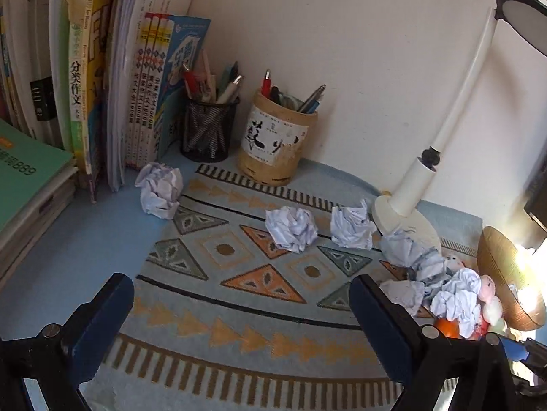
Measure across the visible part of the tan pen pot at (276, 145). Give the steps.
Physical span: about 8.8 cm
Edges: (245, 129), (302, 152)
Span in pixels = sqrt((302 - 245)^2 + (152 - 129)^2) = 61 px
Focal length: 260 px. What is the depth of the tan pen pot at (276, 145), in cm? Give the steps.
Distance from the camera = focal length * physical span / span in pixels = 260 * 8.8 / 61 = 37.5 cm
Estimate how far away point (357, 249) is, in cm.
32.6
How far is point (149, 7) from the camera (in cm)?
21.8
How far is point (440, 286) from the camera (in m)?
0.237
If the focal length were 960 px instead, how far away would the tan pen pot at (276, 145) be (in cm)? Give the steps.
Distance from the camera = focal length * physical span / span in pixels = 960 * 8.8 / 61 = 138.5 cm
